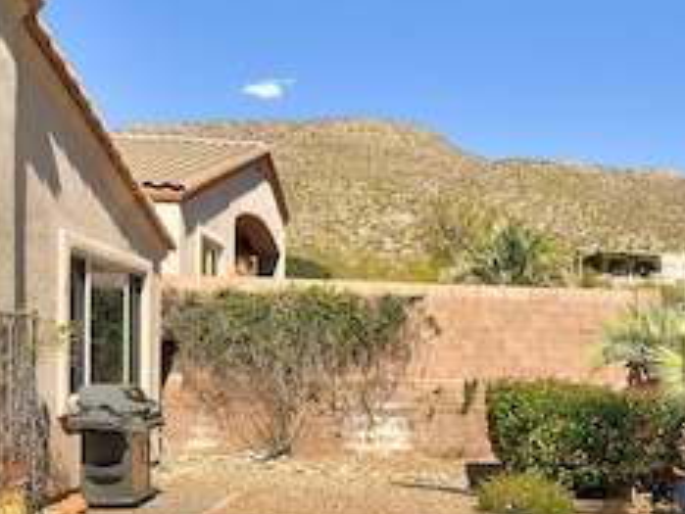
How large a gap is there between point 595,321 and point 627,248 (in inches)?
1038

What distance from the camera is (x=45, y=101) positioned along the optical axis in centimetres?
1140

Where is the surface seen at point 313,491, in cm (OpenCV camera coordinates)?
(-39, 336, 1272)

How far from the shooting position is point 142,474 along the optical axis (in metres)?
11.8

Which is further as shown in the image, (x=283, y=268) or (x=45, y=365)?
(x=283, y=268)

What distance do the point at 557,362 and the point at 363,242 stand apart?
24.4 metres

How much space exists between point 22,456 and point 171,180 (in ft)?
34.1

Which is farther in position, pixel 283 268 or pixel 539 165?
pixel 539 165

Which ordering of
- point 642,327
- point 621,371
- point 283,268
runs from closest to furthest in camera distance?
point 642,327 < point 621,371 < point 283,268

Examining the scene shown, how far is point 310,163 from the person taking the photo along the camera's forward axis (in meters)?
51.2

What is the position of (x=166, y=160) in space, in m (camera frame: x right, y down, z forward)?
(-3.81, -2.11, 22.48)

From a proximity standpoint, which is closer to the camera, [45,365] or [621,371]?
[45,365]

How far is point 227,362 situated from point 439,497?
5.57 m

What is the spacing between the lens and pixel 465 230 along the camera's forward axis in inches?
1303

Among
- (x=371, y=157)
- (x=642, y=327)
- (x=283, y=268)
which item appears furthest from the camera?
(x=371, y=157)

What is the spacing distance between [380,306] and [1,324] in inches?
303

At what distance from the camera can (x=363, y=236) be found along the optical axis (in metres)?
40.6

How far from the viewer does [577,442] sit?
11.3 metres

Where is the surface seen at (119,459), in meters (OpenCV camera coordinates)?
(-2.62, 2.51, 11.45)

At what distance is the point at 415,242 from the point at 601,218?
1183cm

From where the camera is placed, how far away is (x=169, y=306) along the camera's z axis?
16.6m

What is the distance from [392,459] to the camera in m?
15.8

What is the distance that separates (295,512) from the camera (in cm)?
1121
